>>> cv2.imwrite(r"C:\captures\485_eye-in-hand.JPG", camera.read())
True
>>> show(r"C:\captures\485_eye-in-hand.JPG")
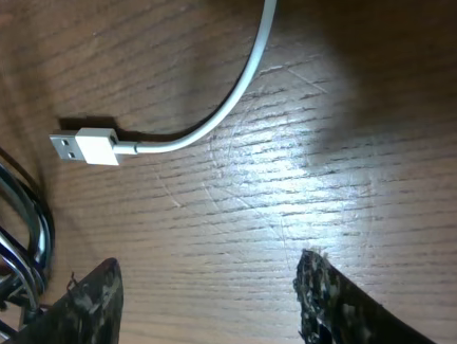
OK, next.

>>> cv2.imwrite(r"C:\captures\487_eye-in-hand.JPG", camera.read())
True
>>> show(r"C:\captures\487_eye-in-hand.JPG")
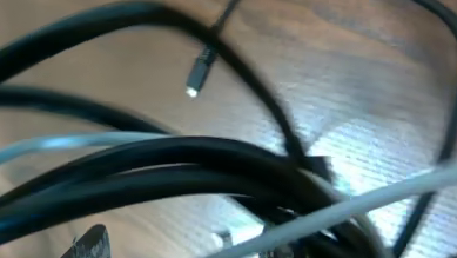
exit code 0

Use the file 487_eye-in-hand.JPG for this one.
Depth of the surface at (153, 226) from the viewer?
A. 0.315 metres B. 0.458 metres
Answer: A
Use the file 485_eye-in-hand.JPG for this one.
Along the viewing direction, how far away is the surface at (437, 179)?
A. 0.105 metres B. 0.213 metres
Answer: A
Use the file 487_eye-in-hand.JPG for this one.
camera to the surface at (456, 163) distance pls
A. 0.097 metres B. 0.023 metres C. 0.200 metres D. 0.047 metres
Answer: C
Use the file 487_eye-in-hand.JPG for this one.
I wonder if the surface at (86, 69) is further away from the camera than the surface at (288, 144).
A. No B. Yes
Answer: B
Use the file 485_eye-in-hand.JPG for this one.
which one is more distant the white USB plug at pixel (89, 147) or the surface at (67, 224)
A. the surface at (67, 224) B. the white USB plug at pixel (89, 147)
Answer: A
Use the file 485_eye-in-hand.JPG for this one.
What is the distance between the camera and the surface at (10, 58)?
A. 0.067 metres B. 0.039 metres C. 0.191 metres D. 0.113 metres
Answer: D
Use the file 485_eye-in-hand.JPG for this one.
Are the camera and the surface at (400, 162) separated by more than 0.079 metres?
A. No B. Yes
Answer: B
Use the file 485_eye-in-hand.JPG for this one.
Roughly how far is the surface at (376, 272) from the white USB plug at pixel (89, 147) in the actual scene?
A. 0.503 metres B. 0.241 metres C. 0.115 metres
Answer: C
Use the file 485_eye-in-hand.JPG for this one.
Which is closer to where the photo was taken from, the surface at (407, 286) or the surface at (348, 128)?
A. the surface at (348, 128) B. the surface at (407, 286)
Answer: A
